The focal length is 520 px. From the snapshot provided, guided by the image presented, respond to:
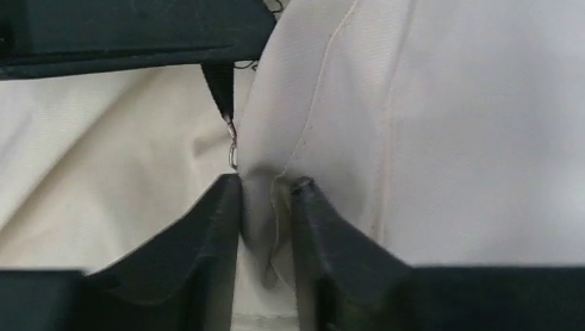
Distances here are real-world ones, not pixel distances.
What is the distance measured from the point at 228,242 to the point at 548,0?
171 mm

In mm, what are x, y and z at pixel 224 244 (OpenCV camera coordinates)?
(-15, 18, 117)

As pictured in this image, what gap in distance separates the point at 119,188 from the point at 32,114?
48mm

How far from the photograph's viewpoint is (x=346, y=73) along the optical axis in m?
0.17

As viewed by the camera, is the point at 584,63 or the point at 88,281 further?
the point at 584,63

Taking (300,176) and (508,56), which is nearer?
(300,176)

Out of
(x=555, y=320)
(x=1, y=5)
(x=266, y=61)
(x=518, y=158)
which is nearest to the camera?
(x=555, y=320)

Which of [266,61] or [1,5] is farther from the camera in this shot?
[266,61]

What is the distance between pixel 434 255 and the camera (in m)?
0.20

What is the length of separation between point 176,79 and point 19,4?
0.09 metres

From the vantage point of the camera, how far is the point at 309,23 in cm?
15.8

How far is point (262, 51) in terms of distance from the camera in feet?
0.49

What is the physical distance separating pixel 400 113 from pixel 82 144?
0.13 meters

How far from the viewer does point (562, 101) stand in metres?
0.21

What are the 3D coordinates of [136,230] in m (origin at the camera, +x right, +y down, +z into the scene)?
(-0.064, 0.026, 0.212)

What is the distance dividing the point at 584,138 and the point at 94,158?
0.20m

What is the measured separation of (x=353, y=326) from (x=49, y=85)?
197mm

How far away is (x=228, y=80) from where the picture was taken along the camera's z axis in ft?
0.55

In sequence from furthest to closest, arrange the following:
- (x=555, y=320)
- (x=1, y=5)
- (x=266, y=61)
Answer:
(x=266, y=61) > (x=1, y=5) > (x=555, y=320)

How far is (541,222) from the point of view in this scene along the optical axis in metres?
0.20

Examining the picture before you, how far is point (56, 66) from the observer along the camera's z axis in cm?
12.3

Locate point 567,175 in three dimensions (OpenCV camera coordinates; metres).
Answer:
(0.106, 0.004, 0.202)

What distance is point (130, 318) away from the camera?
0.146 feet
